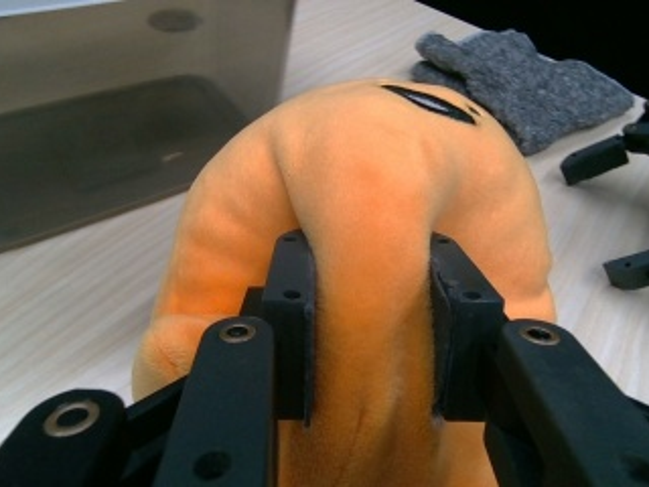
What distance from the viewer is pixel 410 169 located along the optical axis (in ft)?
0.292

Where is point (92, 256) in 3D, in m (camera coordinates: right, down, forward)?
(-0.122, 0.007, 0.231)

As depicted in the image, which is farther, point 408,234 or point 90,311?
point 90,311

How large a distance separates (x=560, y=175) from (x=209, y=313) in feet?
1.004

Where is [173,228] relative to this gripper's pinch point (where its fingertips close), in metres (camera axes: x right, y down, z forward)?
(-0.095, -0.016, 0.136)

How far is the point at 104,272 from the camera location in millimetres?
225

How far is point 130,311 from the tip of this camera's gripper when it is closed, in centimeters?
14.6

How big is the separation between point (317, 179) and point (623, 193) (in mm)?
322

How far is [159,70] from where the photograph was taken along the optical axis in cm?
20.6

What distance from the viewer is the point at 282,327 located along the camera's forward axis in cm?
7.5

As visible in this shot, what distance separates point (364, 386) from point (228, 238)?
45 mm

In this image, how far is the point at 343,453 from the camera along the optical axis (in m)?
0.084

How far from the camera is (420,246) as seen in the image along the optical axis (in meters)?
0.088

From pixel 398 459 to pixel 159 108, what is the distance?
0.200 metres

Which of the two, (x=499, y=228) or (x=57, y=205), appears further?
(x=57, y=205)

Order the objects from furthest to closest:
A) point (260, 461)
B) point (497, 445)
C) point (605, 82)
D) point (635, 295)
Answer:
point (605, 82)
point (635, 295)
point (497, 445)
point (260, 461)

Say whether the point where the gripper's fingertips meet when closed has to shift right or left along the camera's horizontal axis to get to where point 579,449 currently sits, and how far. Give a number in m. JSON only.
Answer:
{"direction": "right", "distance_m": 0.018}

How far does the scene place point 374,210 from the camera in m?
0.086

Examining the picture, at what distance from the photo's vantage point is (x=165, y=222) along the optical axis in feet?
0.827

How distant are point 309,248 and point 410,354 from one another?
0.097 feet

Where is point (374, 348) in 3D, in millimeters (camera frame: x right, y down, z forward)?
(10, 20, 85)

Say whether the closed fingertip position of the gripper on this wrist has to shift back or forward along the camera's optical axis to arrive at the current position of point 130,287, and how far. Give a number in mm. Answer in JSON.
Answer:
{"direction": "forward", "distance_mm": 109}

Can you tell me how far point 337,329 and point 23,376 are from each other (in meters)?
0.172

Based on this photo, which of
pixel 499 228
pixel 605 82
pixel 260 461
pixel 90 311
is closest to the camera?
pixel 260 461

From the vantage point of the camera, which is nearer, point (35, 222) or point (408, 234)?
point (408, 234)

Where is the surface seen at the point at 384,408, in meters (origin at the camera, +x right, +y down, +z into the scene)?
(0.011, 0.032, 0.084)

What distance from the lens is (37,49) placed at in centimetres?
16.8
